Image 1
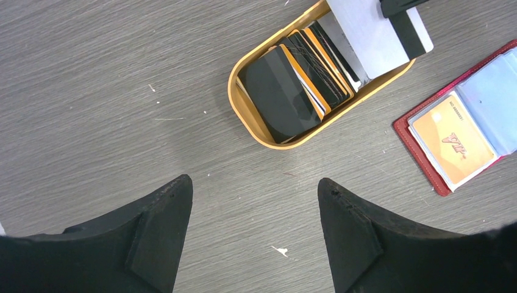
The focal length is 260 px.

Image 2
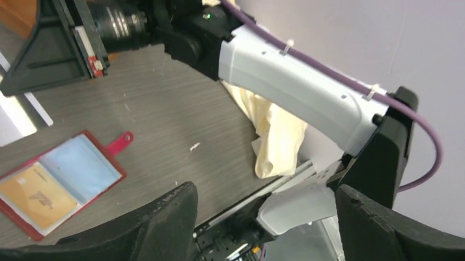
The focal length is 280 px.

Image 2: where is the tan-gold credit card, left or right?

left

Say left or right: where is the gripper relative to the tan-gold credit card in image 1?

left

